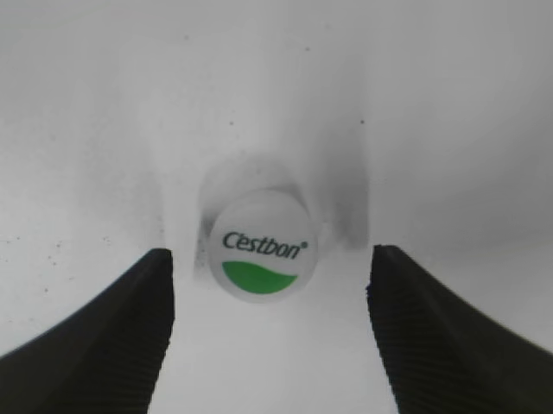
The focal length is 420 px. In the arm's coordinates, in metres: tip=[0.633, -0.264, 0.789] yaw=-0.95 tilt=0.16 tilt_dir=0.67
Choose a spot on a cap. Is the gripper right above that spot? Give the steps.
Cap: pixel (261, 246)
Where the gripper would land: (274, 279)
Error right in the image ≈ -0.004 m
Error up in the image ≈ 0.014 m
Image right, in the arm's axes = (cos(yaw), sin(yaw)) = (cos(-0.95), sin(-0.95)) = (0.582, -0.813)
Image up, in the arm's axes = (-sin(yaw), cos(yaw)) = (0.813, 0.582)
Move = error right × image right + error up × image up = -0.004 × (0.582, -0.813) + 0.014 × (0.813, 0.582) = (0.009, 0.011) m
Goal = tip + move = (0.633, -0.264) + (0.009, 0.011) = (0.642, -0.253) m
Distance to move = √(0.009² + 0.011²) = 0.014 m
Lined up (within 0.02 m)? 0.014 < 0.02, so yes
